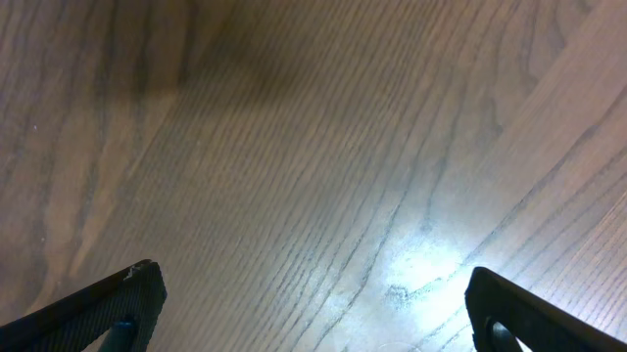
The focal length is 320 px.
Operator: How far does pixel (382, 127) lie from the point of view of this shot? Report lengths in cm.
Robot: Roughly 19.4 centimeters
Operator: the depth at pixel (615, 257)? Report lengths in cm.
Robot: Roughly 21.8 centimeters
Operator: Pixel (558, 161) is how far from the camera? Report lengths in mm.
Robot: Roughly 204 millimeters
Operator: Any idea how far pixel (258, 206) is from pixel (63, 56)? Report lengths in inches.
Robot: Roughly 5.5 inches
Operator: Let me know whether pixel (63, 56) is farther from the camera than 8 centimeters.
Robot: Yes
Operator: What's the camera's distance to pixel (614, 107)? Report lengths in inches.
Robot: Roughly 7.9 inches
